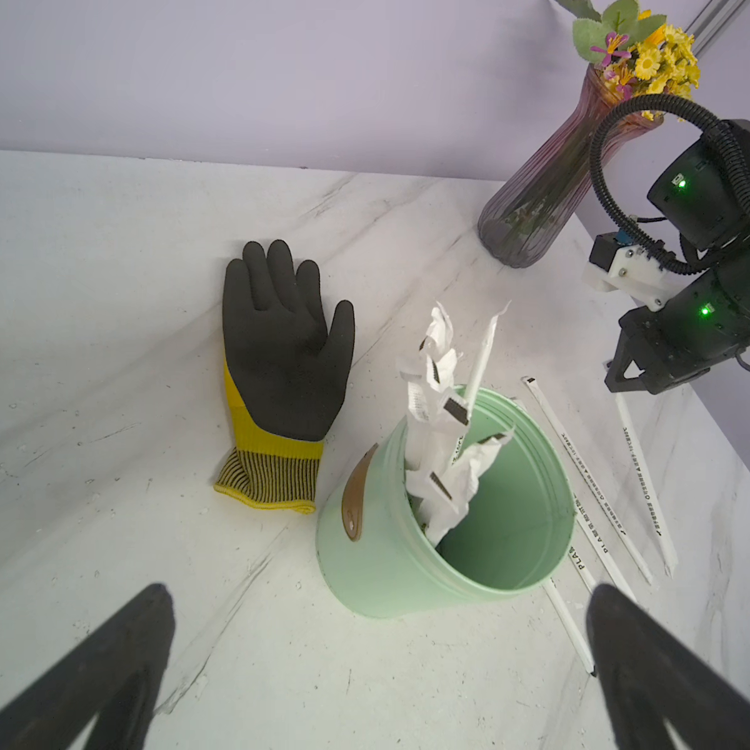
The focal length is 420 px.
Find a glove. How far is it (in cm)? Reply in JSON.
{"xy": [289, 357], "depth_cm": 36.6}
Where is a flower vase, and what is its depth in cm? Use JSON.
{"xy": [527, 212], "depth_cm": 53.6}
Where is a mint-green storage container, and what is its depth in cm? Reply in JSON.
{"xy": [389, 576], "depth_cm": 22.7}
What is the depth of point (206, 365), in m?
0.351
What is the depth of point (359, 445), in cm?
37.3
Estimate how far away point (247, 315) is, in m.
0.363
